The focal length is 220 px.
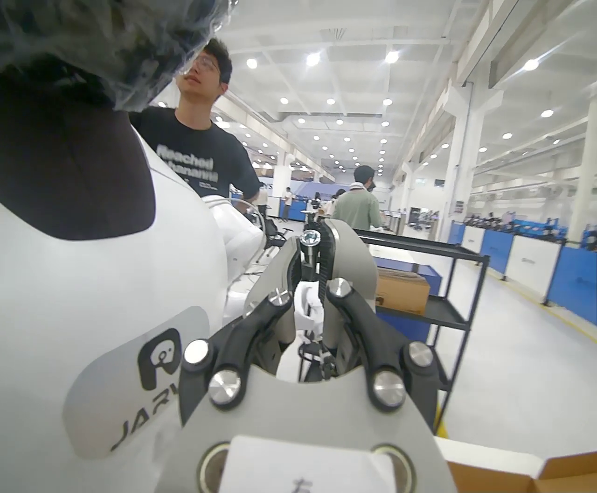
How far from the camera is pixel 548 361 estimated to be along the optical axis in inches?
81.69

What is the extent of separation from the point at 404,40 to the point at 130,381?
4614mm

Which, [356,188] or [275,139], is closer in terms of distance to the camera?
[356,188]

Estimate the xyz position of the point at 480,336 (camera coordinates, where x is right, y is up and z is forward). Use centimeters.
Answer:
(194.9, -116.4, 249.3)

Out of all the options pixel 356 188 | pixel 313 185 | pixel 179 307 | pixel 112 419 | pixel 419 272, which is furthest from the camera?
pixel 313 185

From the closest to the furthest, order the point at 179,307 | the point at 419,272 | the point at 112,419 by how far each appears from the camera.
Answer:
the point at 112,419, the point at 179,307, the point at 419,272

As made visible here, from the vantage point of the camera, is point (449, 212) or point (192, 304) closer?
point (192, 304)

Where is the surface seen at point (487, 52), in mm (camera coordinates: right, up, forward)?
(2577, 2633, 3052)

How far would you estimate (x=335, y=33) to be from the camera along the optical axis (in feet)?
11.01

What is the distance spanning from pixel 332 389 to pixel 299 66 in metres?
5.18

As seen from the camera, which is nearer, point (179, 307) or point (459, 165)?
point (179, 307)

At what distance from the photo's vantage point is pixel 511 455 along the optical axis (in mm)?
515

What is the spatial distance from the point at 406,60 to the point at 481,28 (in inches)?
47.54

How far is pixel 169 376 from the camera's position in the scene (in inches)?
5.53

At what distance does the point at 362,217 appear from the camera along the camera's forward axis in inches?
77.17

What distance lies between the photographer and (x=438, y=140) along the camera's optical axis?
514.7 centimetres

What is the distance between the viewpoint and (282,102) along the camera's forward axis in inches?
210.28

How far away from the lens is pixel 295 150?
6.31m

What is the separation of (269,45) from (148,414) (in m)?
4.94

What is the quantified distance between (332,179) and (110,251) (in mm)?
6033

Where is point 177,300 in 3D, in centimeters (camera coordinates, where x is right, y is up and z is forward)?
(-9.4, -4.7, 15.6)

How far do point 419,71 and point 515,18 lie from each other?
155.8 cm

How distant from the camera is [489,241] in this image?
532.7cm
